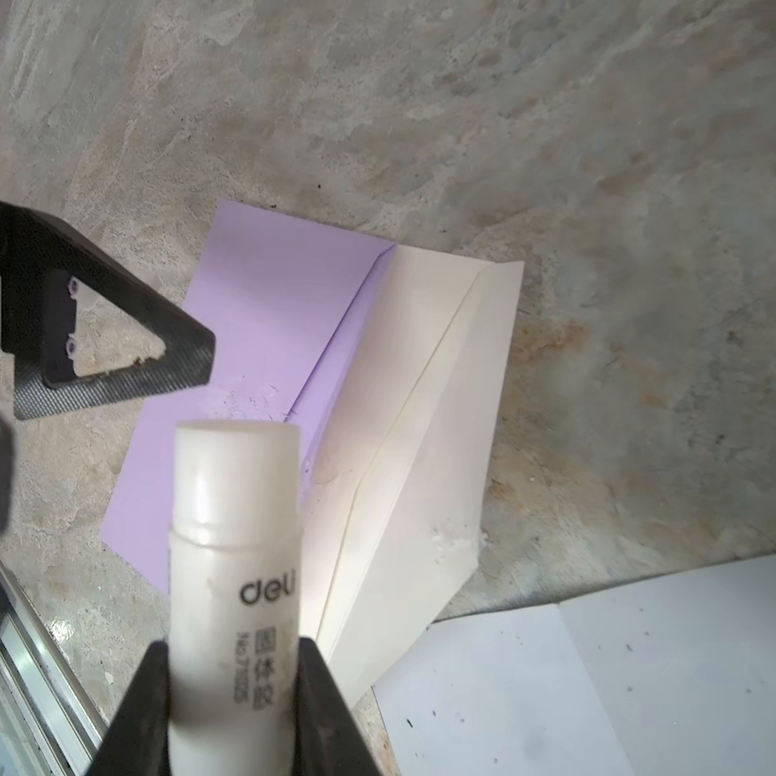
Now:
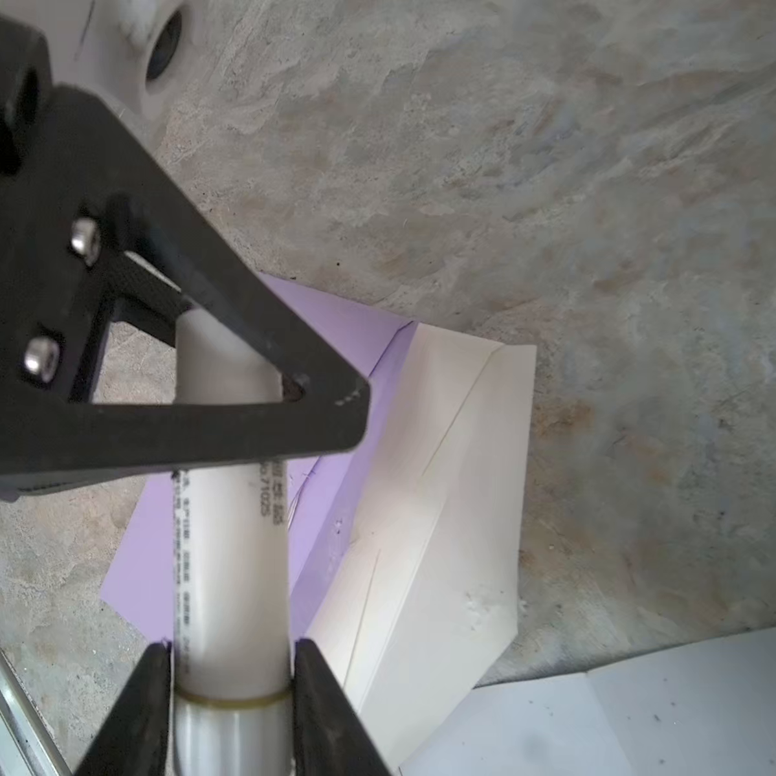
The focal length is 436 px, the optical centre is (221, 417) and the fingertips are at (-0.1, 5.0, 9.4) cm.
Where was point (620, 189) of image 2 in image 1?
[635, 65]
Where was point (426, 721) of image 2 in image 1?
[393, 651]
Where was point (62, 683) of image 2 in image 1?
[74, 616]
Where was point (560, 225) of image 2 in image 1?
[563, 117]
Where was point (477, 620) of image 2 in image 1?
[442, 554]
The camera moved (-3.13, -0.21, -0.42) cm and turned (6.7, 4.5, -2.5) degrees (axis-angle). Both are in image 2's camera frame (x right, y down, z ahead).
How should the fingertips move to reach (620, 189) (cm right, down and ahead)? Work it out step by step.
Same point in image 1: (635, 65)
Lens distortion: small
Without the rotation = (635, 65) rotated by (-6.7, -4.5, 2.5) degrees = (559, 176)
Disparity in x = 559 - 620 = -61 px
Pixels from centre = 559 - 221 = 338 px
Depth = (focal length * move right - pixels from centre * move ahead) / disparity = (436 * (-3.13) - 338 * (-0.42)) / (-61) = (-1364.68 - (-141.96)) / (-61) = -1222.72 / (-61) = 20.0 cm
Right of the camera ~ 18.3 cm
Down from the camera ~ -9.8 cm
Offset = (right, down, depth) - fingertips = (18.3, -9.8, 20.0) - (-0.1, 5.0, 9.4) = (18.4, -14.8, 10.6) cm
If I closed now, would that point be between the fingertips? no
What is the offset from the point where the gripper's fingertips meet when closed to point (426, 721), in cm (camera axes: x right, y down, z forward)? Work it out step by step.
Same point in image 1: (393, 651)
Lens distortion: small
Without the rotation = (393, 651) rotated by (-6.7, -4.5, 2.5) degrees = (354, 721)
Disparity in x = 354 - 426 = -72 px
Pixels from centre = 354 - 221 = 133 px
Depth = (focal length * move right - pixels from centre * move ahead) / disparity = (436 * (-3.13) - 133 * (-0.42)) / (-72) = (-1364.68 - (-55.86)) / (-72) = -1308.82 / (-72) = 18.2 cm
Right of the camera ~ 8.6 cm
Down from the camera ~ 11.9 cm
Offset = (right, down, depth) - fingertips = (8.6, 11.9, 18.2) - (-0.1, 5.0, 9.4) = (8.7, 6.9, 8.8) cm
If I closed now, would that point be between the fingertips? no
